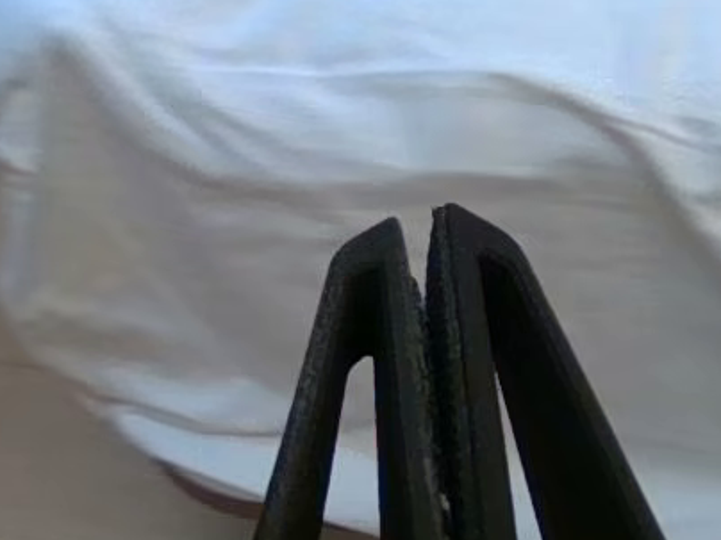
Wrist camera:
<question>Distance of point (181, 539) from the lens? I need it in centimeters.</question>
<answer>93.6 cm</answer>
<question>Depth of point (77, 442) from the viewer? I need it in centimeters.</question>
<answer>100.7 cm</answer>
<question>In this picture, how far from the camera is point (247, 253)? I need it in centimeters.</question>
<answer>53.5 cm</answer>
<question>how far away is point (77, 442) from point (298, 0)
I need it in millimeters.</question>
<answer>604 mm</answer>
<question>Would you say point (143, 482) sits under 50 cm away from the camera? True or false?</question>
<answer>false</answer>
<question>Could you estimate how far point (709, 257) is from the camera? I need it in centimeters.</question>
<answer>50.1 cm</answer>
